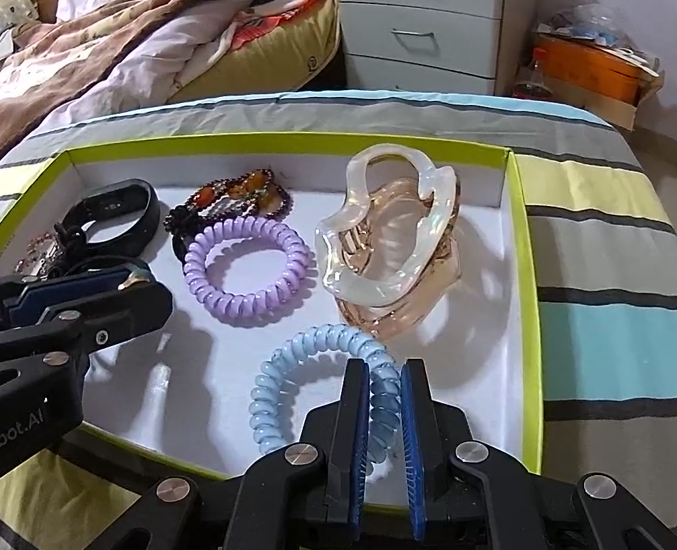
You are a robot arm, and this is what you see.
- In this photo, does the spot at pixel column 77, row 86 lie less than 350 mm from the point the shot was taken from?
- No.
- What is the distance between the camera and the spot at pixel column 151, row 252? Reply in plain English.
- 193 mm, roughly.
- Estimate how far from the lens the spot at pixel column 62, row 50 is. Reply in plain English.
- The spot at pixel column 62, row 50 sits about 946 mm away.
